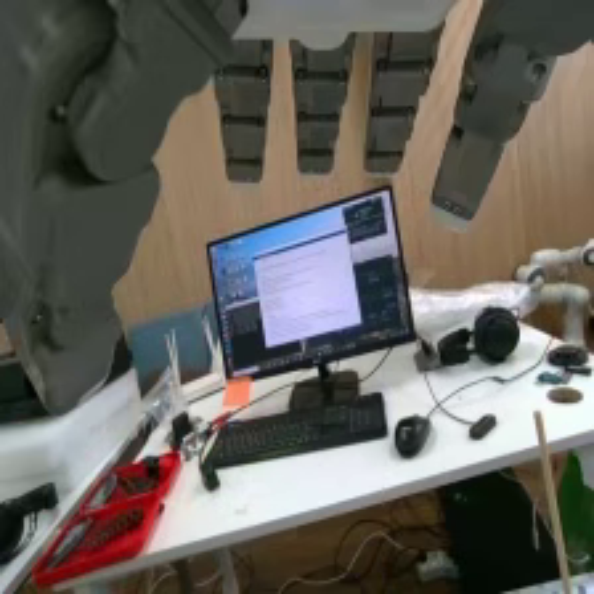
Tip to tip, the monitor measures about 53.5 cm.
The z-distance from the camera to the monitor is 99.9 cm.
